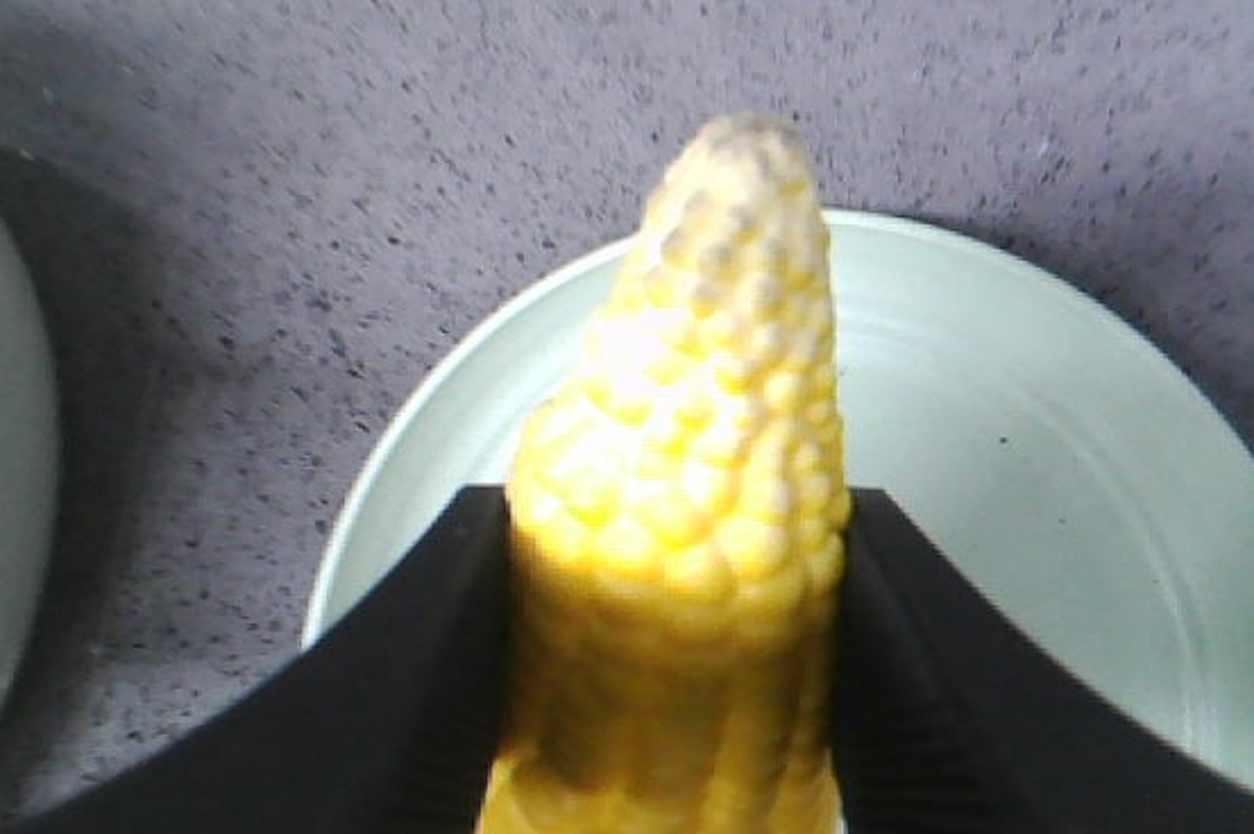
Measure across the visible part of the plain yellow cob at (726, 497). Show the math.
Real size: about 3.2 cm
Edges: (508, 488), (846, 502)
Size in pixels = sqrt((846 - 508)^2 + (502 - 488)^2) = 338 px
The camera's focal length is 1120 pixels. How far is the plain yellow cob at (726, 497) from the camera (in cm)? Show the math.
Distance = focal length * real size / size in pixels = 1120 * 3.2 / 338 = 10.6 cm
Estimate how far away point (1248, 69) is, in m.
0.250
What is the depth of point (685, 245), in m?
0.100
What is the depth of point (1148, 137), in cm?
25.1
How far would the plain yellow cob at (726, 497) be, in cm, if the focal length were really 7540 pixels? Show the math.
Distance = focal length * real size / size in pixels = 7540 * 3.2 / 338 = 71.4 cm
